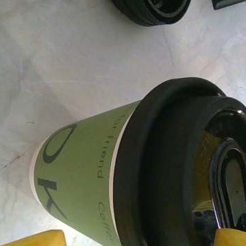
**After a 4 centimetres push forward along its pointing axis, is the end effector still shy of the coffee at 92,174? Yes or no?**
No.

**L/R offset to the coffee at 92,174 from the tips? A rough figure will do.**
That's 2 centimetres to the left.

